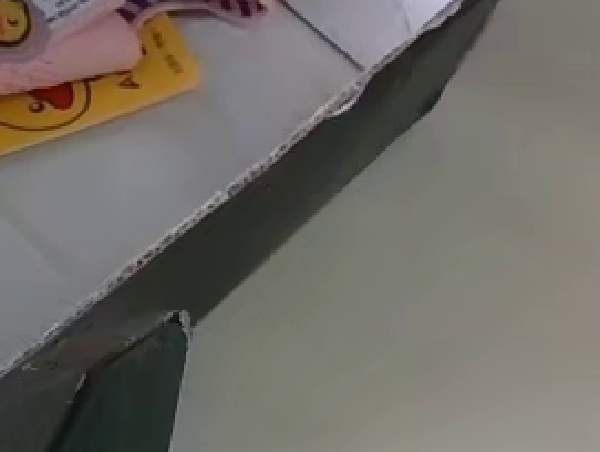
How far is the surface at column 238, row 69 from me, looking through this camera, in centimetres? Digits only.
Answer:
25
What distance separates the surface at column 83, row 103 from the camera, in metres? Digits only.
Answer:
0.23
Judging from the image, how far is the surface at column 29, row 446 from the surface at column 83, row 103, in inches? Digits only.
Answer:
7
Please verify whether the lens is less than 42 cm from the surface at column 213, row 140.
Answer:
Yes.
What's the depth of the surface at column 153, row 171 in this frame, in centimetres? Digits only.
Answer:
23
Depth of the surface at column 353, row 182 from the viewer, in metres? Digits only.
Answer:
0.24
